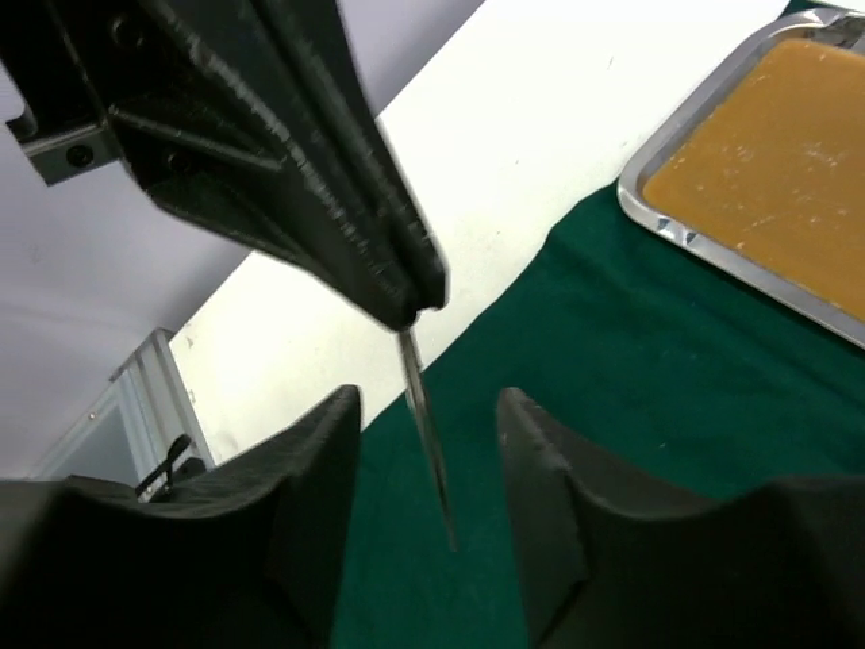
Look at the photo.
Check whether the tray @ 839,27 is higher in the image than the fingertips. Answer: yes
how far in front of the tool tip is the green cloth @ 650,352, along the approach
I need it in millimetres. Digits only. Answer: 121
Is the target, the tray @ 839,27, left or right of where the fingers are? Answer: right
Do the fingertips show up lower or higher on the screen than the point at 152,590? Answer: higher
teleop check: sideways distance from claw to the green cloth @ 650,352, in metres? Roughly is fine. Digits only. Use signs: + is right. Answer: 0.14
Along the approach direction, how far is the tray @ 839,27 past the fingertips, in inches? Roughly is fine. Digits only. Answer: 12
